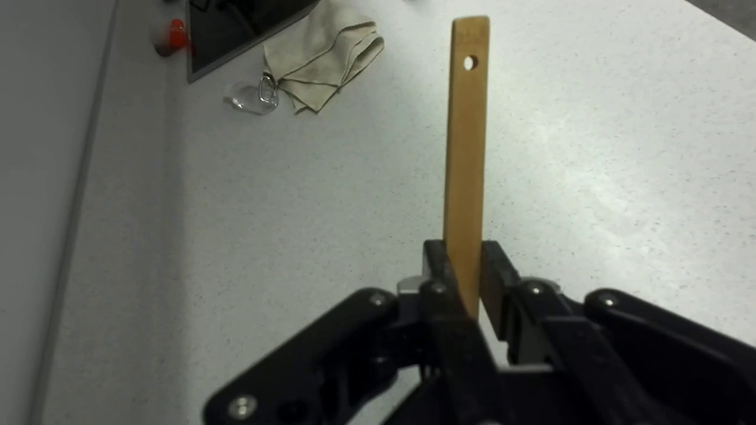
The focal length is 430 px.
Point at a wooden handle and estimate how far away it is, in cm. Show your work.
Pixel: (468, 77)
Endpoints: (446, 166), (483, 167)
Span in the image = sqrt((483 - 446)^2 + (167 - 166)^2) = 37 px
Actual span: about 1.3 cm
Distance from the camera = focal length * actual span / span in the image = 430 * 1.3 / 37 = 15.1 cm
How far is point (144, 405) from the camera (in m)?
0.399
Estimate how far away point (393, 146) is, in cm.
46.4
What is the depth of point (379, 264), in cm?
39.4
